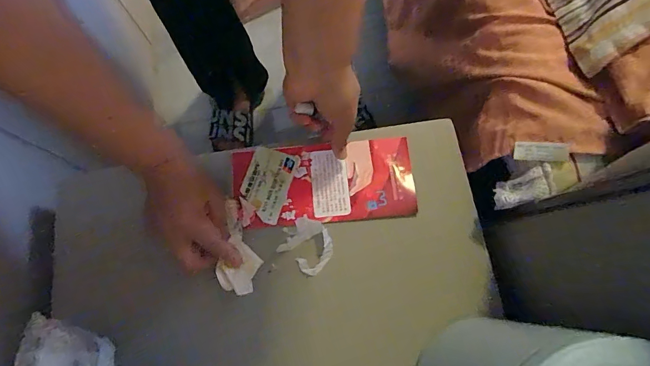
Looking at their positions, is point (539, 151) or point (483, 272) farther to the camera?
point (483, 272)

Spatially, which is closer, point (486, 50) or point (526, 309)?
point (526, 309)

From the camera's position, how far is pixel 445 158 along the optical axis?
457 millimetres

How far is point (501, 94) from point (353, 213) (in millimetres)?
211

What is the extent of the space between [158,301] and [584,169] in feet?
1.464

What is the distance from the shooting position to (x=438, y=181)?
0.454m

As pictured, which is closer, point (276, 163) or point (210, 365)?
point (210, 365)

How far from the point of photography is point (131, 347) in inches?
14.65

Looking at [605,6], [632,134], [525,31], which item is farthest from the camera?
[525,31]

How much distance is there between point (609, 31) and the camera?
0.368m

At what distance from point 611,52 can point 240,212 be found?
411 mm

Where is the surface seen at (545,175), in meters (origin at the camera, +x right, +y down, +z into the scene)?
(0.216, -0.007, 0.370)

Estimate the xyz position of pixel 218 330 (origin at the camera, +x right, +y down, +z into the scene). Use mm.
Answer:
(-115, 159, 408)

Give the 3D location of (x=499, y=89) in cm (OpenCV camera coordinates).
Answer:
(19.5, -10.4, 42.1)

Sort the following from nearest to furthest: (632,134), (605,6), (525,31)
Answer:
(632,134) < (605,6) < (525,31)

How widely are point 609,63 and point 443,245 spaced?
242mm

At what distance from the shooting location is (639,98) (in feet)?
1.088

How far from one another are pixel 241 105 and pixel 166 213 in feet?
1.812

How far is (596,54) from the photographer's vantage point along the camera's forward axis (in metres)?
0.375

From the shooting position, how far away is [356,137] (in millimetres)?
460

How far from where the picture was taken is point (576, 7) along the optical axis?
15.79 inches

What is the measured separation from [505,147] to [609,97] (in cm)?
10.0

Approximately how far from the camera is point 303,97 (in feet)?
1.258
